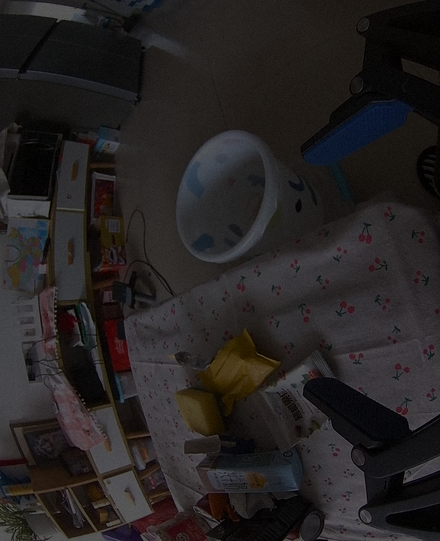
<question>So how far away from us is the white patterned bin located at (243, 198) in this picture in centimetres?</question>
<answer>42.5</answer>
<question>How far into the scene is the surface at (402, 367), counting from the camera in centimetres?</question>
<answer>17.1</answer>
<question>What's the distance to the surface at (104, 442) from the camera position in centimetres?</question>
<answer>88.7</answer>
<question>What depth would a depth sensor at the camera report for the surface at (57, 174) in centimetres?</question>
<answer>103.1</answer>
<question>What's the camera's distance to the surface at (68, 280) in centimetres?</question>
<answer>108.4</answer>
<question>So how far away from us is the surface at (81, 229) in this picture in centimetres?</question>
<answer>116.9</answer>
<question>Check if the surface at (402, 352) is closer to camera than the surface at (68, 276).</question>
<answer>Yes</answer>
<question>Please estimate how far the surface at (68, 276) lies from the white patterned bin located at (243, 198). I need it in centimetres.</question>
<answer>115.5</answer>
